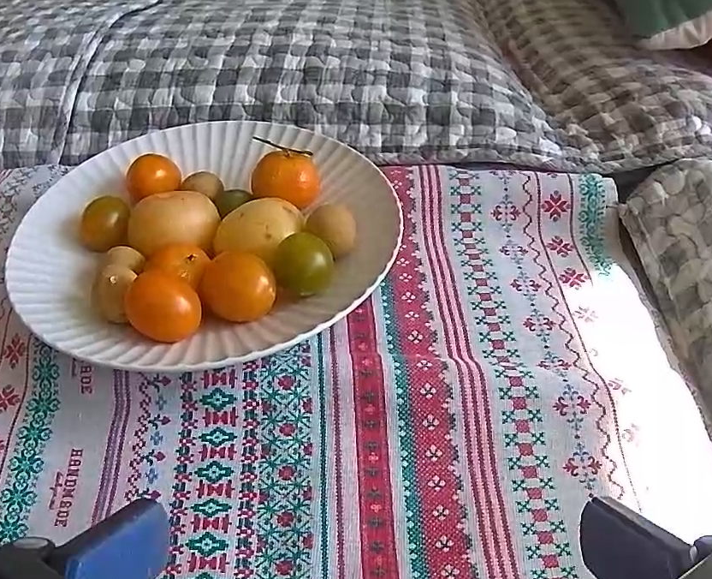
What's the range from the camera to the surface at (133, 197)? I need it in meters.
0.353
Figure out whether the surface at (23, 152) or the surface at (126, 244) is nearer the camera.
surface at (126, 244)
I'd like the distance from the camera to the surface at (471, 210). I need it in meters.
0.383
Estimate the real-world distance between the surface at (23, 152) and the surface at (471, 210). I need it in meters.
0.328
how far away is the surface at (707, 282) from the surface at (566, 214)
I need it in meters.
0.098
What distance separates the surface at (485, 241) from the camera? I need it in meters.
0.377
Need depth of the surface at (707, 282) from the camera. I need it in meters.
0.330
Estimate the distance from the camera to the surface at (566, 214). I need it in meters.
0.382
